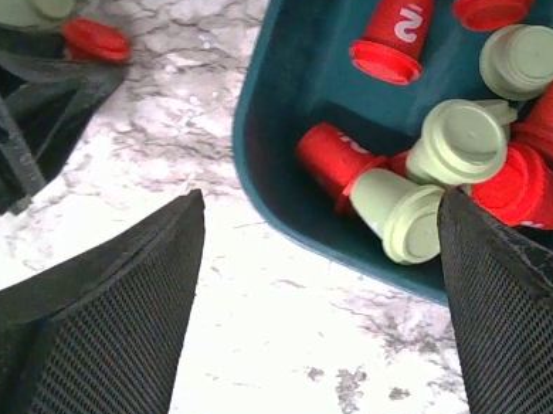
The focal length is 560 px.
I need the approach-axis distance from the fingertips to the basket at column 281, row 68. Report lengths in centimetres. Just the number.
11.4
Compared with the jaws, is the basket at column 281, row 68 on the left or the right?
left
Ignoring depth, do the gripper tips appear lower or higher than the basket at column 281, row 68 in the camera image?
lower
